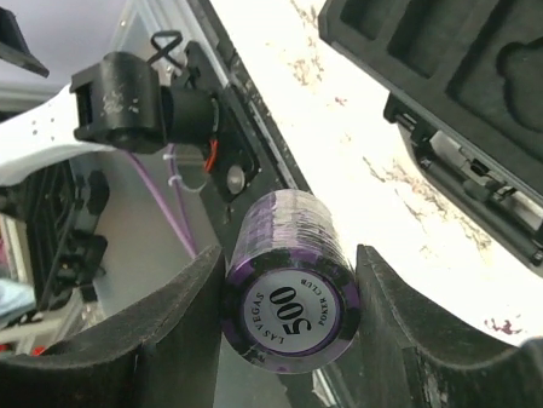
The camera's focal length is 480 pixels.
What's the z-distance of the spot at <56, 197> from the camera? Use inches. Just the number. 31.7
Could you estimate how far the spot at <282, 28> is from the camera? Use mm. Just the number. 457
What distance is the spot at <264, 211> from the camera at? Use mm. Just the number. 167
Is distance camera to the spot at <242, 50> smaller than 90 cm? Yes.
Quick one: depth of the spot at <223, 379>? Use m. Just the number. 0.060
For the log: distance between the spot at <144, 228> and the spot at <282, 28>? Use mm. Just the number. 369
